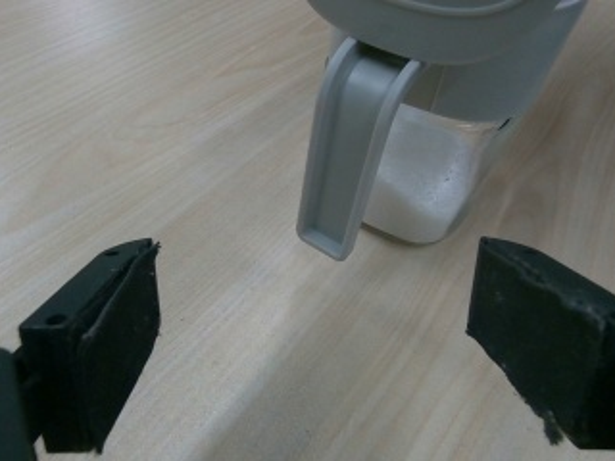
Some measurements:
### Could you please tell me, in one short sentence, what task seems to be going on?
The gripper seems to be reaching with open jaws towards the handle of a grey container.

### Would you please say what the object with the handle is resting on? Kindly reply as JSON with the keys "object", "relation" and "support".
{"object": "grey container with a handle", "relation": "on", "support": "light wood-grain surface"}

### Where along the depth axis is the spot at (427, 181), counting from the camera? Report lengths in m. Reply in plain English.
The scene depth at the spot at (427, 181) is 0.167m.

### Between point (512, 158) and point (477, 75), what's the distance? Report lengths in m. Reply in plain English.
The actual distance between point (512, 158) and point (477, 75) is close to 0.131m.

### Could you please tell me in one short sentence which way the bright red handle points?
The handle is actually grey rather than bright red, and it points downwards in the photo.

### please estimate depth for point (152, 231)
Report lengths in m. Reply in plain English.
The camera is separated from point (152, 231) by 0.186m.

### Please compute the straight-line distance between point (270, 285) and the spot at (427, 181). Report lengths in m. Reply in plain English.
The segment joining point (270, 285) and the spot at (427, 181) has a length of 0.076m.

